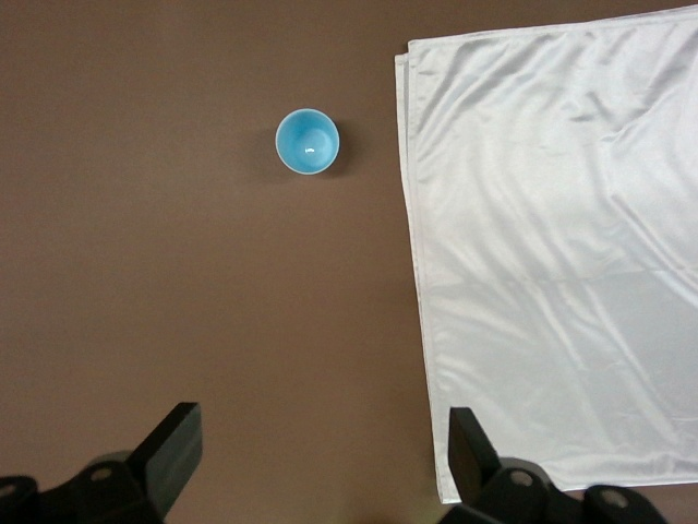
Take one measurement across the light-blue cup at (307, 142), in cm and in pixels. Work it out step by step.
Real size ≈ 8.8 cm
Endpoints: (307, 108), (307, 174)
Size in the image = 174 − 108 = 66 px
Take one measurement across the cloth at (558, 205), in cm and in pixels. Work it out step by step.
Real size ≈ 69.7 cm
Endpoints: (544, 28), (582, 486)
Size in the image = √((582 − 544)² + (486 − 28)²) = 460 px
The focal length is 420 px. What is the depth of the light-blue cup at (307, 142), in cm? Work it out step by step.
Distance from the camera = focal length × real size / size in the image = 420 × 8.8 / 66 = 56.0 cm
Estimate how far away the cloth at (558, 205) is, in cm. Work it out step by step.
Distance from the camera = focal length × real size / size in the image = 420 × 69.7 / 460 = 63.6 cm
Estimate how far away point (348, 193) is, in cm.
60.1
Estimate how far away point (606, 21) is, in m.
0.56
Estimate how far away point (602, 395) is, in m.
0.65
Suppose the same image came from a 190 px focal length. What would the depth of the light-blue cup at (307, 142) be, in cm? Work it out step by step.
Distance from the camera = focal length × real size / size in the image = 190 × 8.8 / 66 = 25.3 cm
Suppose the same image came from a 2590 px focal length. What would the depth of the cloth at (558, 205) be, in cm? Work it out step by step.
Distance from the camera = focal length × real size / size in the image = 2590 × 69.7 / 460 = 392.4 cm
